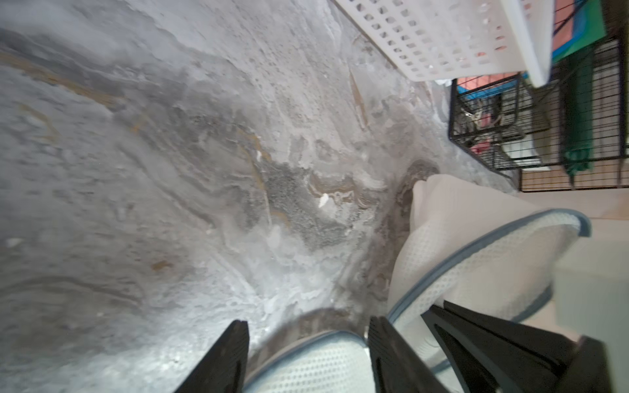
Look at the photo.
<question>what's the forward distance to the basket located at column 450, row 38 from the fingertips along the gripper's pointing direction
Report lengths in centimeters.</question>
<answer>Approximately 13.6 centimeters.</answer>
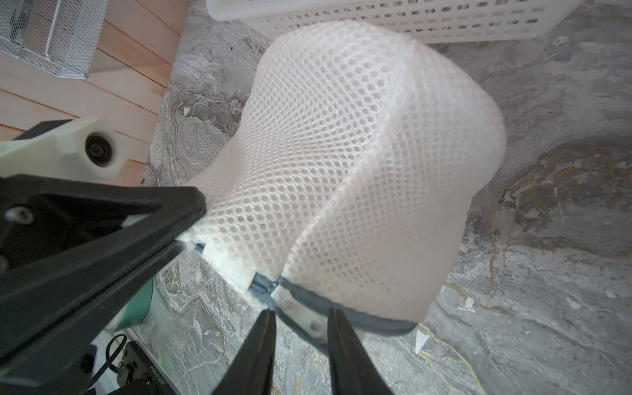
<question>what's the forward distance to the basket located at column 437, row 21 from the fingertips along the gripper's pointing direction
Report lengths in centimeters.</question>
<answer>Approximately 16.3 centimeters.</answer>
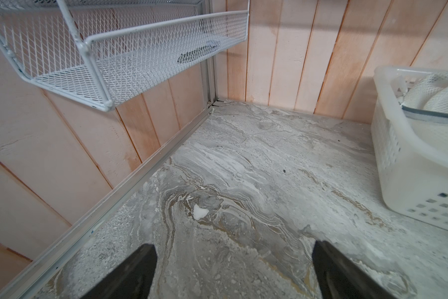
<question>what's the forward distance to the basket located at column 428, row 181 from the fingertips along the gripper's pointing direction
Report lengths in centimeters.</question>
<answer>Approximately 6.9 centimeters.</answer>
